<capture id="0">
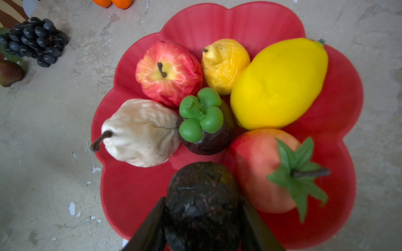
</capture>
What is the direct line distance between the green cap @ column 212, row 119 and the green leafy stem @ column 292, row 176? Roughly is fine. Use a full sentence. Measured in 3D, the distance from the green cap @ column 212, row 119 to the green leafy stem @ column 292, row 176 is 3 inches.
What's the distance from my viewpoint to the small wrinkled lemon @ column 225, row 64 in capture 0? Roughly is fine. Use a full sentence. As far as I can tell, the small wrinkled lemon @ column 225, row 64 in capture 0 is 6 inches from the camera.
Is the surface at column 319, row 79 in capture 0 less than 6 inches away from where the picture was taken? yes
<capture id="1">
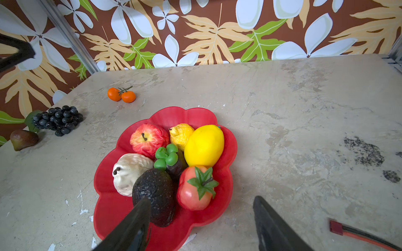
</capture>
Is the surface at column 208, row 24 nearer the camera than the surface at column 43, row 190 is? no
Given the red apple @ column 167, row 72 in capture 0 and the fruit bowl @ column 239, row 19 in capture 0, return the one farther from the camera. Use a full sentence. Of the pair the red apple @ column 167, row 72 in capture 0 and the fruit bowl @ column 239, row 19 in capture 0, the one farther out is the fruit bowl.
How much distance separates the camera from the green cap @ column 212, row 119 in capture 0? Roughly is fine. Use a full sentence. The range from the camera to the green cap @ column 212, row 119 in capture 0 is 5 inches.
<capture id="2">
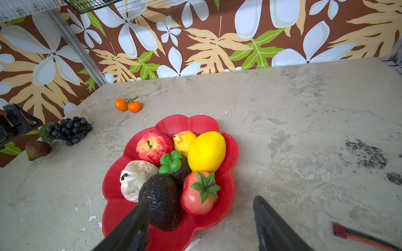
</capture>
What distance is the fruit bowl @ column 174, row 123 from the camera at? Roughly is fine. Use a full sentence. The picture puts the fruit bowl @ column 174, row 123 at a depth of 14 inches.
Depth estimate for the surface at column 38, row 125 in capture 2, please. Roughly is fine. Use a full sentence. The camera sees the surface at column 38, row 125 in capture 2 at a depth of 14 inches.
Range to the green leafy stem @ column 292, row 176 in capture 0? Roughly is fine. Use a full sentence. The picture puts the green leafy stem @ column 292, row 176 in capture 0 at a depth of 4 inches.
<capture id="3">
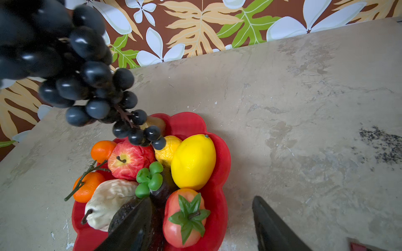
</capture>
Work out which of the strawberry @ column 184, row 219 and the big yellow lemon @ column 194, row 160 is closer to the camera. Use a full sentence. Between the strawberry @ column 184, row 219 and the big yellow lemon @ column 194, row 160, the one more in the foreground is the strawberry.
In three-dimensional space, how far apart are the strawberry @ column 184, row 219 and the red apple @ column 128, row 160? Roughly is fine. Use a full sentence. A straight line from the strawberry @ column 184, row 219 to the red apple @ column 128, row 160 would be 5 inches long.
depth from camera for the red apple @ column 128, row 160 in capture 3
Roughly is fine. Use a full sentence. The red apple @ column 128, row 160 in capture 3 appears at a camera distance of 9 inches.
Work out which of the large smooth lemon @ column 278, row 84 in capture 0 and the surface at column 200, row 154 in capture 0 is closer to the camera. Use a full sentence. Of the two, the large smooth lemon @ column 278, row 84 in capture 0 and the surface at column 200, row 154 in capture 0, the one nearest the camera is the large smooth lemon @ column 278, row 84 in capture 0.
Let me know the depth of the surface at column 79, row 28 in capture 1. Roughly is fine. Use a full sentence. The surface at column 79, row 28 in capture 1 has a depth from the camera of 25 inches.
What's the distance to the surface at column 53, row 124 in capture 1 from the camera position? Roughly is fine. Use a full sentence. The surface at column 53, row 124 in capture 1 appears at a camera distance of 17 inches.
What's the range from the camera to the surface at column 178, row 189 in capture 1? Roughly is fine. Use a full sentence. The range from the camera to the surface at column 178, row 189 in capture 1 is 8 inches.
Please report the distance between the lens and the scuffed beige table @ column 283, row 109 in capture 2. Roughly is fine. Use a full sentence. Measured from the camera, the scuffed beige table @ column 283, row 109 in capture 2 is 14 inches away.
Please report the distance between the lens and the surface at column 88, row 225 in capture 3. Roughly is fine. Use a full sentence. The camera is separated from the surface at column 88, row 225 in capture 3 by 8 inches.
